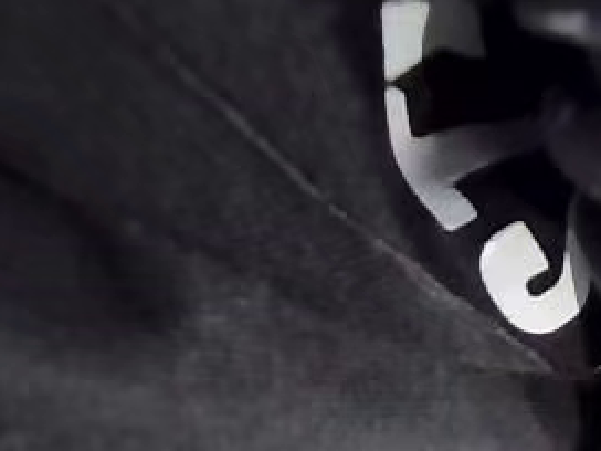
Q: For this image, determine the depth of the spot at (504, 193). Use m.
A: 0.072 m
Q: Depth to the spot at (308, 368), please. Use m.
A: 0.062 m
Q: How far does the spot at (504, 312) lie from the point of view of this shot in m?
A: 0.068 m
Q: Tell me how far into the scene the spot at (359, 270) sits, measured from the camera. Use m.
A: 0.065 m
Q: The spot at (407, 374) to the spot at (372, 365), how far in m?
A: 0.004 m
